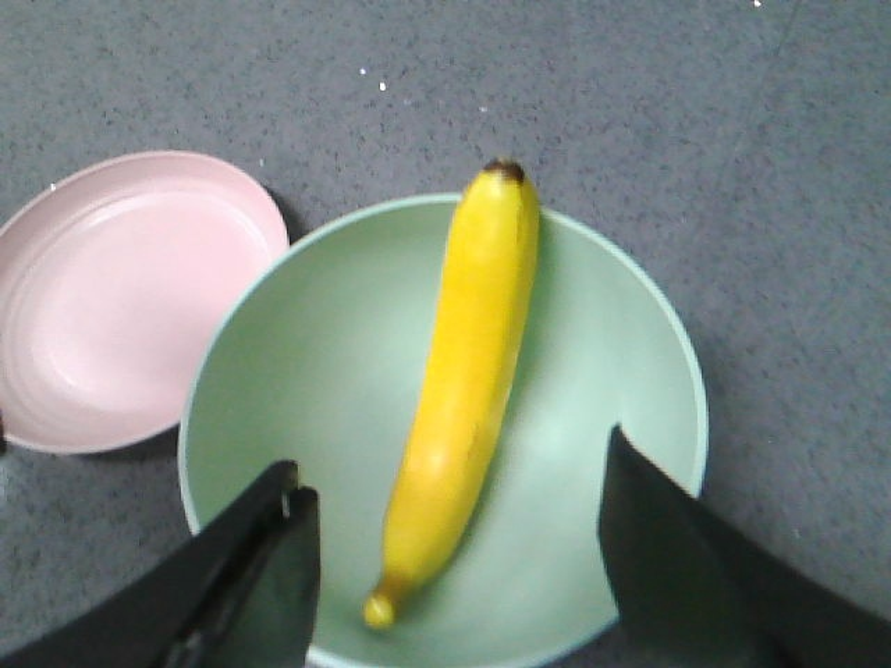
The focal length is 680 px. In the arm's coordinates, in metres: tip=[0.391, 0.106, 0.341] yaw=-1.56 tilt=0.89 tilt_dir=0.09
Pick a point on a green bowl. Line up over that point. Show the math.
Green bowl: at (311, 376)
Spot straight below the gripper: (505, 622)
Offset right in the image ~ -0.086 m
Offset up in the image ~ 0.112 m
Image right, in the arm's axes = (cos(yaw), sin(yaw)) = (cos(-1.56), sin(-1.56)) = (0.011, -1.000)
Image up, in the arm's axes = (-sin(yaw), cos(yaw)) = (1.000, 0.011)
Move = offset right * image right + offset up * image up = -0.086 * (0.011, -1.000) + 0.112 * (1.000, 0.011) = (0.111, 0.087) m
Goal = tip + move = (0.391, 0.106) + (0.111, 0.087) = (0.502, 0.193) m
Length of the move = sqrt(0.111**2 + 0.087**2) = 0.141 m
Lined up before the move (within 0.02 m)? 0.141 >= 0.02, so no
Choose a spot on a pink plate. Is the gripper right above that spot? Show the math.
Pink plate: at (128, 258)
Spot straight below the gripper: (505, 622)
Offset right in the image ~ -0.223 m
Offset up in the image ~ 0.219 m
Image right, in the arm's axes = (cos(yaw), sin(yaw)) = (cos(-1.56), sin(-1.56)) = (0.011, -1.000)
Image up, in the arm's axes = (-sin(yaw), cos(yaw)) = (1.000, 0.011)
Move = offset right * image right + offset up * image up = -0.223 * (0.011, -1.000) + 0.219 * (1.000, 0.011) = (0.217, 0.225) m
Goal = tip + move = (0.391, 0.106) + (0.217, 0.225) = (0.608, 0.331) m
Length of the move = sqrt(0.217**2 + 0.225**2) = 0.313 m
Lined up (within 0.02 m)? 0.313 >= 0.02, so no
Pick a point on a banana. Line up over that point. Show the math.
Banana: at (493, 233)
Spot straight below the gripper: (505, 622)
Offset right in the image ~ 0.006 m
Offset up in the image ~ 0.134 m
Image right, in the arm's axes = (cos(yaw), sin(yaw)) = (cos(-1.56), sin(-1.56)) = (0.011, -1.000)
Image up, in the arm's axes = (-sin(yaw), cos(yaw)) = (1.000, 0.011)
Move = offset right * image right + offset up * image up = 0.006 * (0.011, -1.000) + 0.134 * (1.000, 0.011) = (0.134, -0.005) m
Goal = tip + move = (0.391, 0.106) + (0.134, -0.005) = (0.525, 0.101) m
Length of the move = sqrt(0.134**2 + (-0.005)**2) = 0.134 m
Lined up before the move (within 0.02 m)? 0.134 >= 0.02, so no
